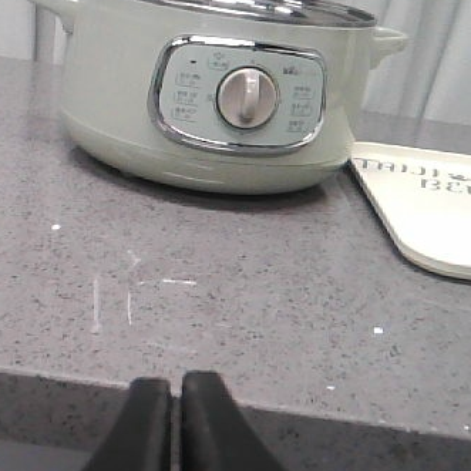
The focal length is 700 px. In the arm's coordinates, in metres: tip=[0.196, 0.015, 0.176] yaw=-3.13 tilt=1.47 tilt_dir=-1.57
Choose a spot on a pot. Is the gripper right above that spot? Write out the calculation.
Pot: at (212, 86)
Spot straight below the gripper: below the image
Error right in the image ≈ 0.039 m
Error up in the image ≈ 0.364 m
Image right, in the arm's axes = (cos(yaw), sin(yaw)) = (cos(-3.13), sin(-3.13)) = (-1.000, -0.012)
Image up, in the arm's axes = (-sin(yaw), cos(yaw)) = (0.012, -1.000)
Move = error right × image right + error up × image up = 0.039 × (-1.000, -0.012) + 0.364 × (0.012, -1.000) = (-0.035, -0.364) m
Goal = tip + move = (0.196, 0.015) + (-0.035, -0.364) = (0.161, -0.349) m
Distance to move = √((-0.035)² + (-0.364)²) = 0.366 m
Lined up (within 0.02 m)? 0.366 ≥ 0.02, so no
